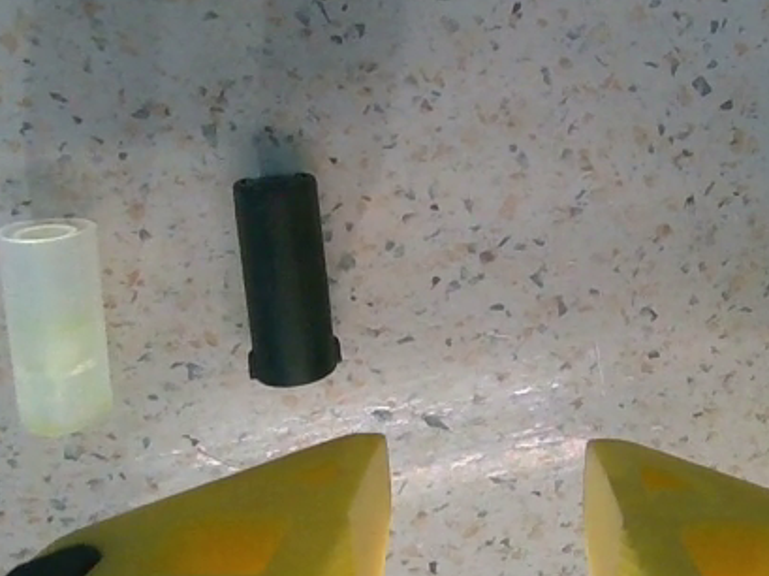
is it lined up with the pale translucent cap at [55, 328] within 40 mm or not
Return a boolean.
false
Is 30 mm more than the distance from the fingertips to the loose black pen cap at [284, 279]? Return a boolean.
false
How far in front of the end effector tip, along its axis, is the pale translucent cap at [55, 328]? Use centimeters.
3 cm from the fingertips.
